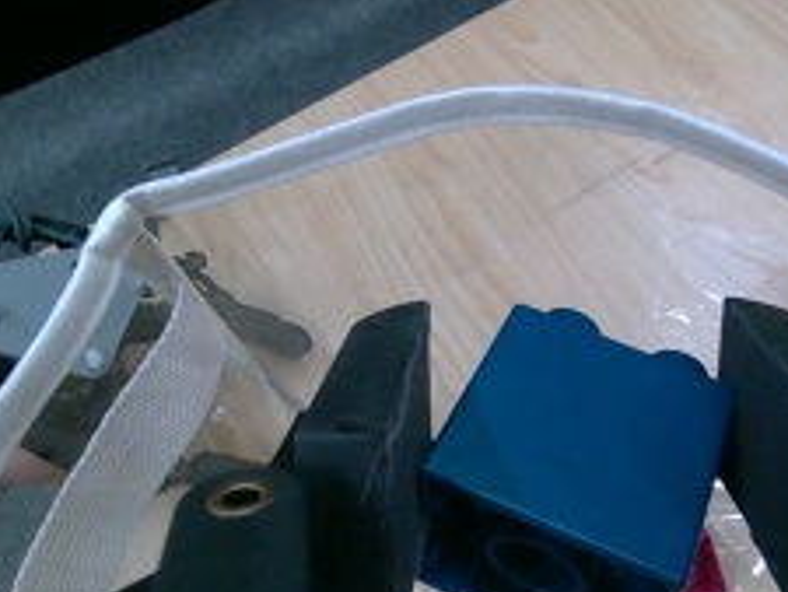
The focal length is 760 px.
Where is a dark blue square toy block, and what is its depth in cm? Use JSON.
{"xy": [569, 471], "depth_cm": 9.0}
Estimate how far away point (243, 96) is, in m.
1.364
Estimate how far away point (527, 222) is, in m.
0.409
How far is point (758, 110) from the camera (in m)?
0.425
